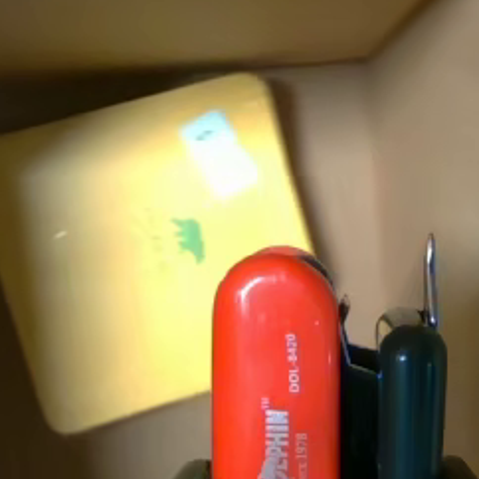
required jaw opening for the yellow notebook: 3.1 inches.
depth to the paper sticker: 6.6 inches.
